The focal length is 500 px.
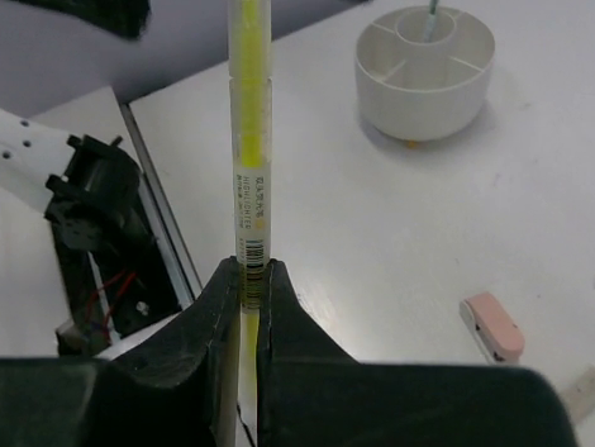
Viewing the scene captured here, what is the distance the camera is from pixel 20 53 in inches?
24.61

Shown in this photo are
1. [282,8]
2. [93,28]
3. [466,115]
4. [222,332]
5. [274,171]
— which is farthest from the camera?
[282,8]

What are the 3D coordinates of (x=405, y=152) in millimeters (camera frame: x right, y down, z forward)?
(125, -83, 582)

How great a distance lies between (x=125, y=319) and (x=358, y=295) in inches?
9.29

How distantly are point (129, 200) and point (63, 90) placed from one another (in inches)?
13.23

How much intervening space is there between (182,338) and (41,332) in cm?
50.1

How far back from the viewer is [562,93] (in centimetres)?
60.1

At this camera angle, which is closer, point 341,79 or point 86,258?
point 86,258

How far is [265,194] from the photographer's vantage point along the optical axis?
0.129 m

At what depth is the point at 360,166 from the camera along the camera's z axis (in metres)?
0.580

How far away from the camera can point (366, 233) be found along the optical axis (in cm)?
52.8

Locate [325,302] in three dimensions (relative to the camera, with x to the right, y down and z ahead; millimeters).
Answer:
(27, 77, 492)

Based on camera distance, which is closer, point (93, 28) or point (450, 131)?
point (450, 131)

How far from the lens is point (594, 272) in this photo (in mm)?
474

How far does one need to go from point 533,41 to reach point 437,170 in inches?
10.11

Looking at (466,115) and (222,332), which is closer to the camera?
(222,332)

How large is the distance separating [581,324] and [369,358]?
18.9 centimetres

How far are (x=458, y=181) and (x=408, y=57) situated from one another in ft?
0.474

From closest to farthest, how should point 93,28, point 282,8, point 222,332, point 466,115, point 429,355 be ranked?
point 222,332 → point 429,355 → point 466,115 → point 93,28 → point 282,8

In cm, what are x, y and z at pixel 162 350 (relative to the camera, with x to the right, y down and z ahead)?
(-2.2, 2.1, 8.2)

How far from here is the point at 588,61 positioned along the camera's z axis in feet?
2.053

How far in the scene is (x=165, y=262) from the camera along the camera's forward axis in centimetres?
53.4

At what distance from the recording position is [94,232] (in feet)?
1.459
